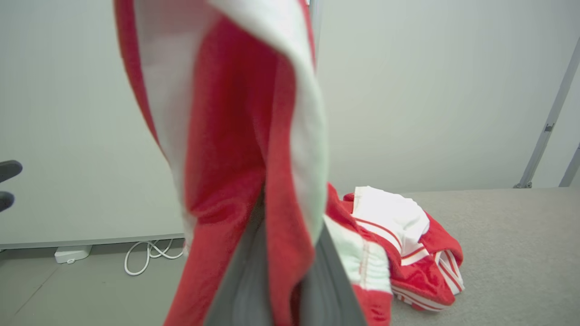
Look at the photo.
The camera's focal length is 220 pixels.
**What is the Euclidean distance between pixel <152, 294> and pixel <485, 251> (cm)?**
Roughly 80.1cm in a straight line.

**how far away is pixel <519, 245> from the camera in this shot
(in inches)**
Roughly 13.7in.

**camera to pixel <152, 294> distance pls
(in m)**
It's roughly 0.626m from the lens.

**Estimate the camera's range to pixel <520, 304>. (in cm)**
24.1cm.

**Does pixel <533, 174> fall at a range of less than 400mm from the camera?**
no

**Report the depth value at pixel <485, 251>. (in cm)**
About 33.1cm from the camera.

